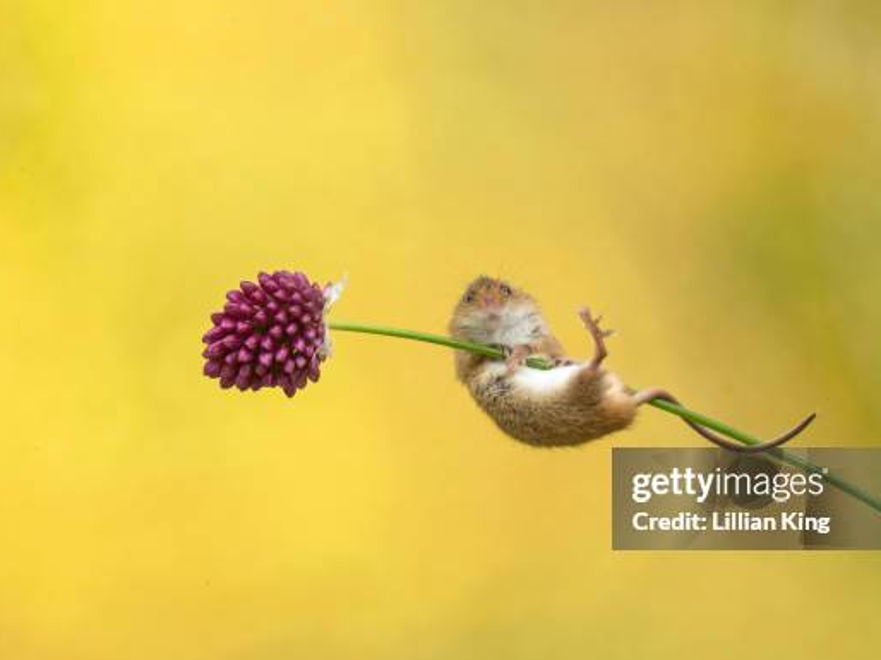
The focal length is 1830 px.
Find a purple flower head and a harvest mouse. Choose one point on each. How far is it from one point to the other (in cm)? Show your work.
Purple flower head: pixel (269, 333), depth ≈ 42.4 cm
Harvest mouse: pixel (559, 386), depth ≈ 45.8 cm
Offset across the image ≈ 6.9 cm
Depth offset = 45.8 − 42.4 = 3.4 cm
Distance = √(offset across the image² + depth offset²) = √(6.9² + 3.4²) = 7.7 cm
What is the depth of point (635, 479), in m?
0.528
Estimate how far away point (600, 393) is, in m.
0.454
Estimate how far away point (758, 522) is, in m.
0.530
